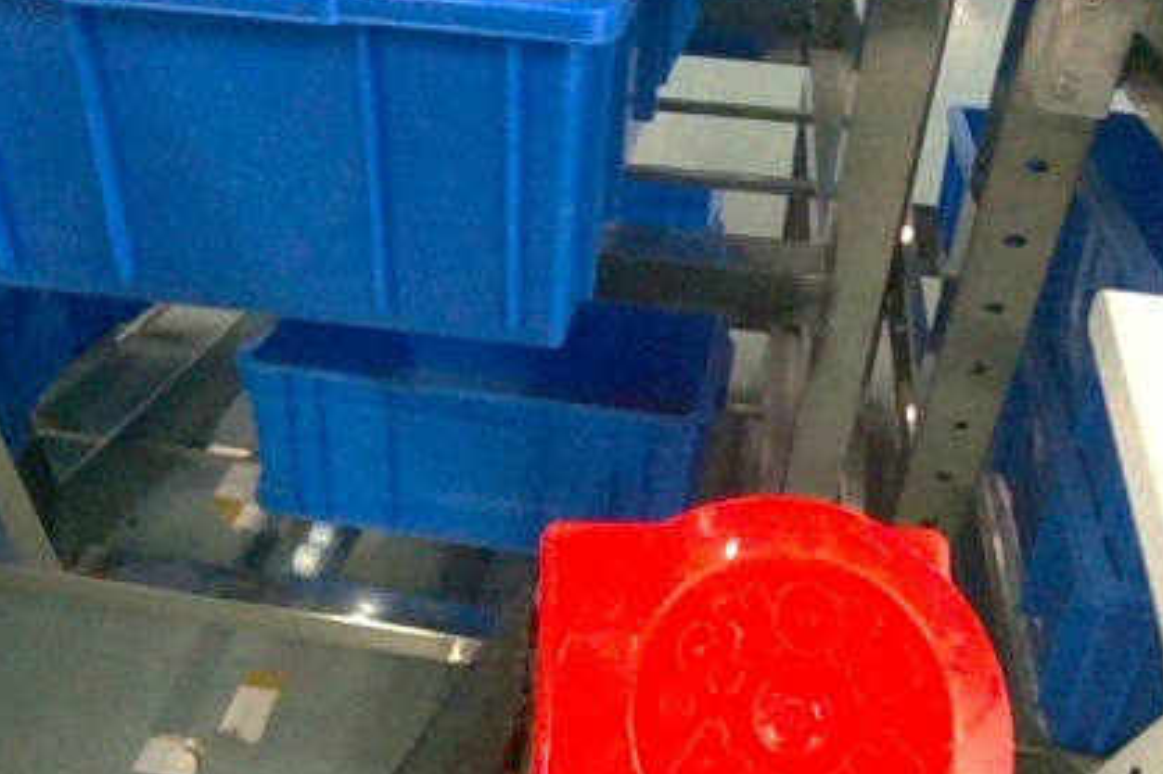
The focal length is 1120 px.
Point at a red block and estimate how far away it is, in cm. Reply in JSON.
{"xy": [774, 736], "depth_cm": 7.1}
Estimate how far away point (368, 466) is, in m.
1.027
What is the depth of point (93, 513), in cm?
105.5
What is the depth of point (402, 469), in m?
1.021
